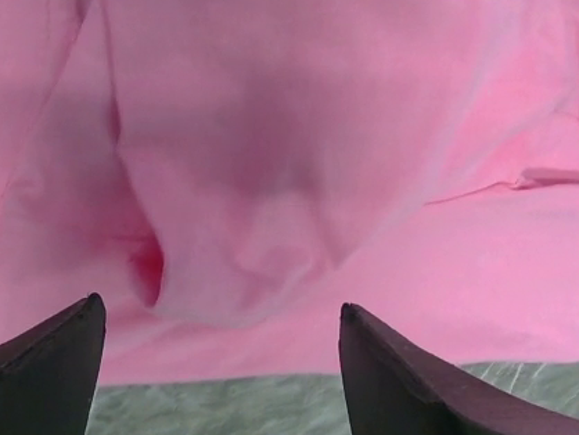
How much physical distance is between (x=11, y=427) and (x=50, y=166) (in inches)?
4.17

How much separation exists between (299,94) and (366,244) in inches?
3.11

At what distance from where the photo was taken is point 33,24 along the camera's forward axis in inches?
6.01

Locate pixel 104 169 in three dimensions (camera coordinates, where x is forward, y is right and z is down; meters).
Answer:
(0.181, -0.063, -0.016)

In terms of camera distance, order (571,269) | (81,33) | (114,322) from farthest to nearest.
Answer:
(571,269) > (114,322) > (81,33)

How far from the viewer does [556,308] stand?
1.103ft

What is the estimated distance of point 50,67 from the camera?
159 mm

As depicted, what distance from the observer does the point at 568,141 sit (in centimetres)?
26.9

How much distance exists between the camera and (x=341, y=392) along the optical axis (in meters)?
0.293

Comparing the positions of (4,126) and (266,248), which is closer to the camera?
(4,126)

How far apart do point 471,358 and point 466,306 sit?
0.045 metres

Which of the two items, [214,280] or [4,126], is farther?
[214,280]

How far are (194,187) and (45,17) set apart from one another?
0.074 metres

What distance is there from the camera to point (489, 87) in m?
0.231

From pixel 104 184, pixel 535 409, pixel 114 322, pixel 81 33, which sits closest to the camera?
pixel 535 409

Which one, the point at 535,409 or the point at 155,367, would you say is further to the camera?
the point at 155,367

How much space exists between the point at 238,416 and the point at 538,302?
186mm

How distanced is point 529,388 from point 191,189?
29.2cm

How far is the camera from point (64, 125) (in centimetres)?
16.9

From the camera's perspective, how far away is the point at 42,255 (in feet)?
0.607

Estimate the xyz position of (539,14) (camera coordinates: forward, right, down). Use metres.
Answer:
(0.226, 0.098, -0.080)

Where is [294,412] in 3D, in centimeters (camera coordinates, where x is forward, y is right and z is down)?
(28.4, 0.3, 10.4)

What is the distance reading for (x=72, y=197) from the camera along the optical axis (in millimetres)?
180
